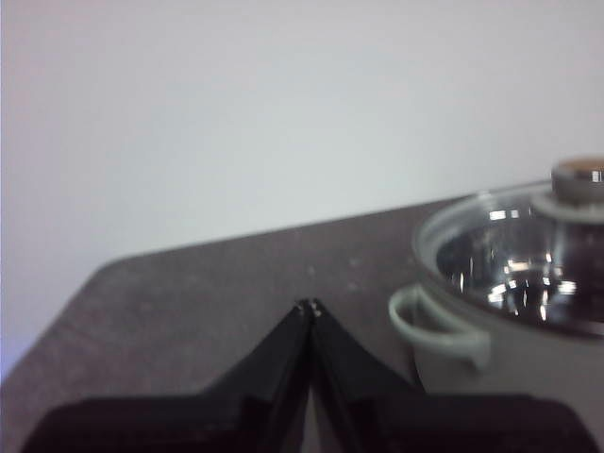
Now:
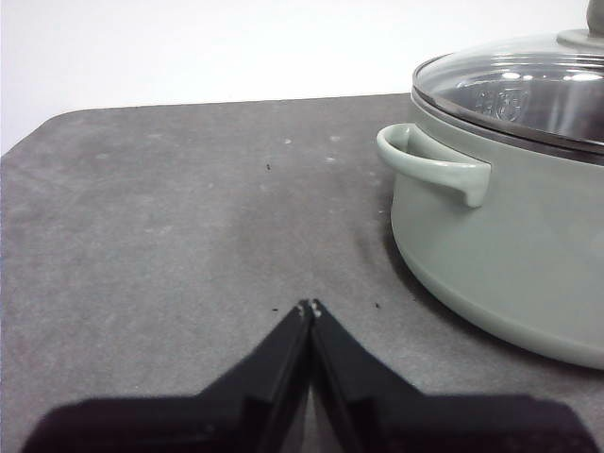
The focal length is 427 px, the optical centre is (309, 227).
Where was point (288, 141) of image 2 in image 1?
[311, 270]
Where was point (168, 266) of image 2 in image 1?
hidden
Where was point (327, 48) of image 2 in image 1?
[338, 177]
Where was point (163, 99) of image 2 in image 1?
[196, 238]
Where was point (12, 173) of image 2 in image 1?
[68, 333]
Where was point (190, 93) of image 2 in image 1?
[219, 230]
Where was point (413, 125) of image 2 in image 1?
[420, 286]
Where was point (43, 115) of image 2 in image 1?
[91, 265]
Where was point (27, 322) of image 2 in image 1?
out of view
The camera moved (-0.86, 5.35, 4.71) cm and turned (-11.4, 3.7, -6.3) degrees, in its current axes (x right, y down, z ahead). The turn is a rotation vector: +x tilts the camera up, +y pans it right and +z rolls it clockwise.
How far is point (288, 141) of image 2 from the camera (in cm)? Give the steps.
Same point in image 1: (311, 270)
Lens distortion: small
Without the rotation = (311, 270) rotated by (11.4, -3.7, 6.3) degrees = (283, 183)
Disparity in y = 183 - 141 = 42 px
Pixels from centre = 183 - 227 = -44 px
Depth = (focal length × move down - pixels from centre × move ahead) / disparity = (427 × 5.35 - (-44) × 4.71) / 42 = (2284.45 - (-207.24)) / 42 = 2491.69 / 42 = 59.3 cm
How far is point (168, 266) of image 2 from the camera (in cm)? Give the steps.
Same point in image 1: hidden, so can't triangulate
Estimated depth ≈ 34.9 cm
